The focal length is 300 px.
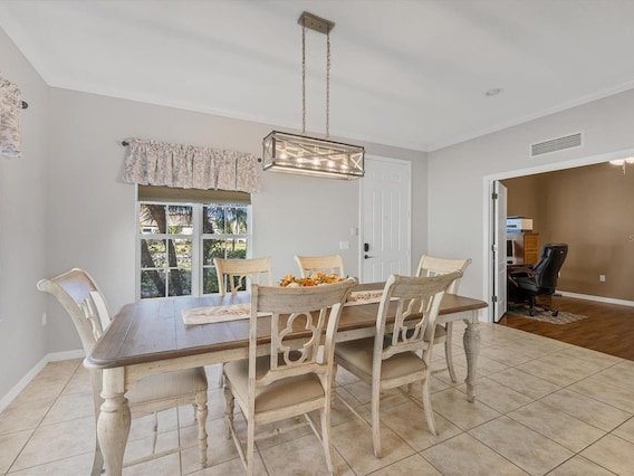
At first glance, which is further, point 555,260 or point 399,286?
point 555,260

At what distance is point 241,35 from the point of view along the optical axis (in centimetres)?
224

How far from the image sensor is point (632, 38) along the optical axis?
2.32m

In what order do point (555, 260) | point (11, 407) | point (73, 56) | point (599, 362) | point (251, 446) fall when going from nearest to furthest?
point (251, 446), point (11, 407), point (73, 56), point (599, 362), point (555, 260)

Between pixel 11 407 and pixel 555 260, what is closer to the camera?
pixel 11 407

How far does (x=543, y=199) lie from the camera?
21.0 feet

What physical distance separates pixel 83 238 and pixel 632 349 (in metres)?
5.92

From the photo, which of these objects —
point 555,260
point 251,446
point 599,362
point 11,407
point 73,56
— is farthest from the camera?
point 555,260

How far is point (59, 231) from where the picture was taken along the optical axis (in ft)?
9.40

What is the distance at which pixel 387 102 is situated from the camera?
3.40 meters

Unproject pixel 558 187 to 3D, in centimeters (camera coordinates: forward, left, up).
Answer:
(617, -491, 104)

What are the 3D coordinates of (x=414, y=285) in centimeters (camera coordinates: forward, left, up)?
(162, -53, -26)

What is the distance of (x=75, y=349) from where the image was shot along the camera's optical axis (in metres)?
2.97

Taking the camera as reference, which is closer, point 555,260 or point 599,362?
point 599,362

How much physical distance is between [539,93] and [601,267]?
4214 millimetres

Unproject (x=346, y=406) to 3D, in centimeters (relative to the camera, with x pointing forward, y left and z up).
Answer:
(211, -21, -118)

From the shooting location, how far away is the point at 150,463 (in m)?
1.64

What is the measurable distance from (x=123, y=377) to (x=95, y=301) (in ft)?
2.50

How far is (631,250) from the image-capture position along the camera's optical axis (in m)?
5.19

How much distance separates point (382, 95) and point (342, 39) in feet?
3.51

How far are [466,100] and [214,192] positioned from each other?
9.94ft

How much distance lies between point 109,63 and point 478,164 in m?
4.56

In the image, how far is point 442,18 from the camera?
2.09m
